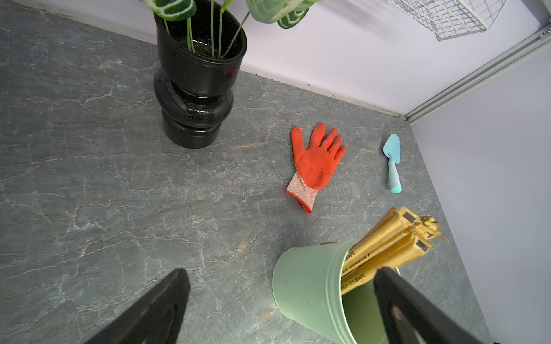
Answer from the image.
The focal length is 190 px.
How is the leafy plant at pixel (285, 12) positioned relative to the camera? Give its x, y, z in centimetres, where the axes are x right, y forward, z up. 0.7, 17.3, 13.2
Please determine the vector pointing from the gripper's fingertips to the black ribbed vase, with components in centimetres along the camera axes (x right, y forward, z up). -9.1, 11.5, 14.1
